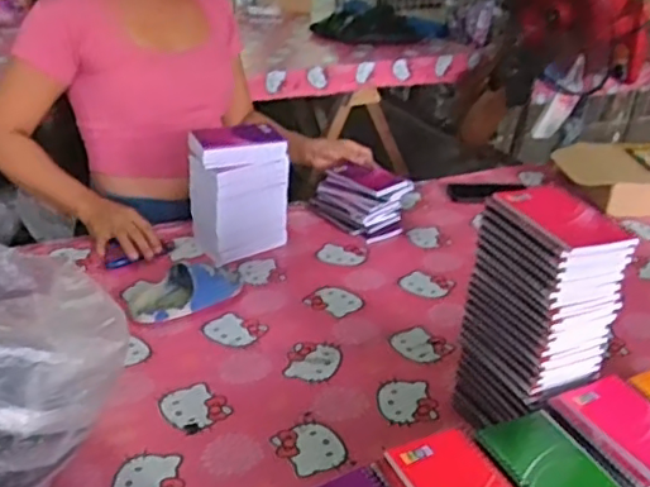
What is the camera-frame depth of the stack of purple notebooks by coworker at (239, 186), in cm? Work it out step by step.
Edge pixels: (239, 124), (239, 260)
Physical size parallel to the image plane ≈ 21.8 cm
Apparent size = 260 - 124 = 136 px
Focal length ≈ 730 px
Distance = focal length * physical size / apparent size = 730 * 21.8 / 136 = 117.0 cm
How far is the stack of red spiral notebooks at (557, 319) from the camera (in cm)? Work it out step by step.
Edge pixels: (551, 184), (492, 424)
Physical size parallel to the image plane ≈ 27.1 cm
Apparent size = sqrt((551 - 492)^2 + (424 - 184)^2) = 247 px
Distance = focal length * physical size / apparent size = 730 * 27.1 / 247 = 80.1 cm
